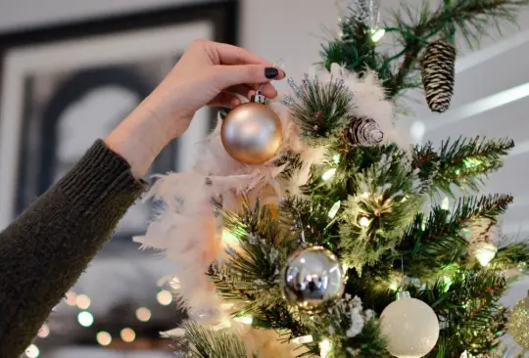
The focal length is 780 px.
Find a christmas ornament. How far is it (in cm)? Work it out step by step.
Position in the image: (439, 74)
Edges: (438, 111), (440, 40)
Apparent size = sqrt((440 - 438)**2 + (111 - 40)**2) = 71 px
Real size ~ 7.3 cm
Distance = focal length * real size / apparent size = 780 * 7.3 / 71 = 80.2 cm
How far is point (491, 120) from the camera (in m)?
1.067
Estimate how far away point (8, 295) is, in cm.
63.8
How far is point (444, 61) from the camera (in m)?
0.800
